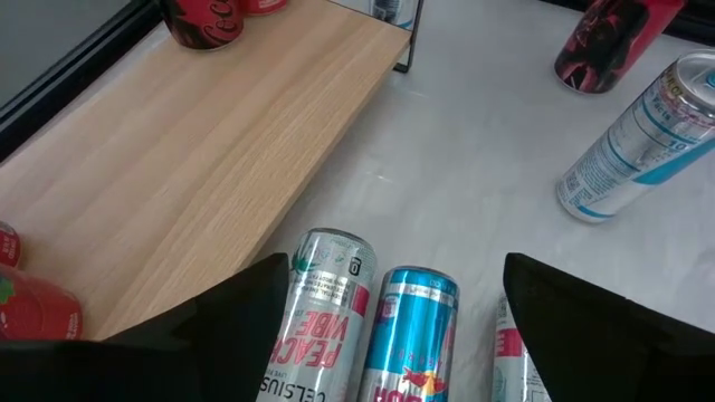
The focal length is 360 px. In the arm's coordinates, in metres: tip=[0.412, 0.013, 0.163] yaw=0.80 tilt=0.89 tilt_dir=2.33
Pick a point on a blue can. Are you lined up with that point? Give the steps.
Blue can: at (408, 336)
Going straight down, the gripper lands at: (366, 345)
Gap right in the picture ≈ 0.023 m
Gap up in the picture ≈ 0.003 m
Picture right, in the arm's axes = (cos(yaw), sin(yaw)) = (cos(0.80), sin(0.80)) = (0.697, 0.717)
Picture up, in the arm's axes = (-sin(yaw), cos(yaw)) = (-0.717, 0.697)
Move = gap right × picture right + gap up × picture up = 0.023 × (0.697, 0.717) + 0.003 × (-0.717, 0.697) = (0.014, 0.019) m
Goal = tip + move = (0.412, 0.013) + (0.014, 0.019) = (0.426, 0.032) m
Distance to move = √(0.014² + 0.019²) = 0.024 m
Lined up (within 0.02 m)? 0.024 ≥ 0.02, so no
